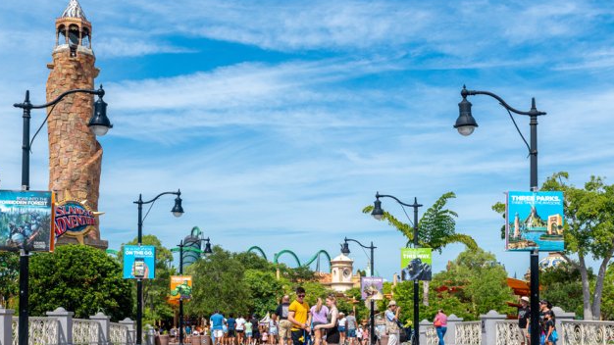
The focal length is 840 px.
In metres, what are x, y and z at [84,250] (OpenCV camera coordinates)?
(-14.77, 5.19, 55.76)

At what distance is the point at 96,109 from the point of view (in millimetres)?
17965

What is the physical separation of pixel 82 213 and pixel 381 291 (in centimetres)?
3505

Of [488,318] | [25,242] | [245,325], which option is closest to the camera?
[25,242]

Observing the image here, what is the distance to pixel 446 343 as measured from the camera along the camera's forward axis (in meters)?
33.0

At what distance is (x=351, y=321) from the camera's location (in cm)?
4072

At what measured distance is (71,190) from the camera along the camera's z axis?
78316 mm

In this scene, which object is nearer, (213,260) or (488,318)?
(488,318)

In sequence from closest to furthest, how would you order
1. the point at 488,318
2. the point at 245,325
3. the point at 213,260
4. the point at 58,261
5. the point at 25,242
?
1. the point at 25,242
2. the point at 488,318
3. the point at 245,325
4. the point at 58,261
5. the point at 213,260

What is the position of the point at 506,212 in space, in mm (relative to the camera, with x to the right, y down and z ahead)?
(4151, 827, 17417)

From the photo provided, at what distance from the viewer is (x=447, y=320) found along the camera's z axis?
108ft

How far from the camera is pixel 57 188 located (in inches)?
3098

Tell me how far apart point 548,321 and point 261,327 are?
27.9 meters

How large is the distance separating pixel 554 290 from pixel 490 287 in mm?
7990

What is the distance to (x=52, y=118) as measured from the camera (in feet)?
260

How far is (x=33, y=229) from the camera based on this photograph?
1710 centimetres

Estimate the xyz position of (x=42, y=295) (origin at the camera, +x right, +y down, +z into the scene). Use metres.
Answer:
(-16.77, 7.81, 53.18)

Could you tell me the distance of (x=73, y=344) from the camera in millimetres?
30074

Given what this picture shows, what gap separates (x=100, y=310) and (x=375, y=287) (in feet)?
63.6

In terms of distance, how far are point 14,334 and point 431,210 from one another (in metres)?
26.2

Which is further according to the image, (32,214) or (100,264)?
(100,264)

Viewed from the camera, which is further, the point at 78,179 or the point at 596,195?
the point at 78,179

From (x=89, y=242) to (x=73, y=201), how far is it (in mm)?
4328
